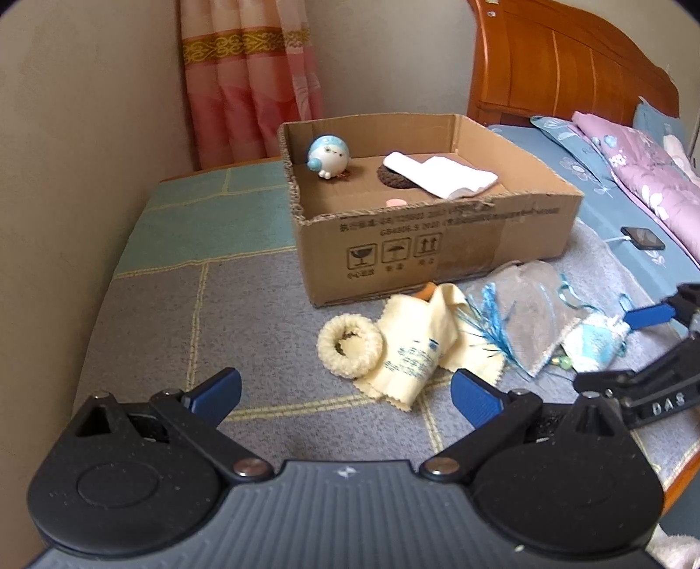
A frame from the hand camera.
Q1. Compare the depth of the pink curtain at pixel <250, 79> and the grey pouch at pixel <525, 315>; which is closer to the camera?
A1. the grey pouch

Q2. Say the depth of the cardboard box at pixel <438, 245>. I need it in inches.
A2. 8.9 in

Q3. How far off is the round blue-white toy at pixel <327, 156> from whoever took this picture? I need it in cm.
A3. 33.2 cm

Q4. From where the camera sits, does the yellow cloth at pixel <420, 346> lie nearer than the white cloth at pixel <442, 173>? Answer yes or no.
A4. yes

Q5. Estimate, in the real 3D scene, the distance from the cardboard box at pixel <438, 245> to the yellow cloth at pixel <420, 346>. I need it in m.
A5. 0.081 m

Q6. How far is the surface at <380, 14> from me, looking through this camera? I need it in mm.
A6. 807 mm

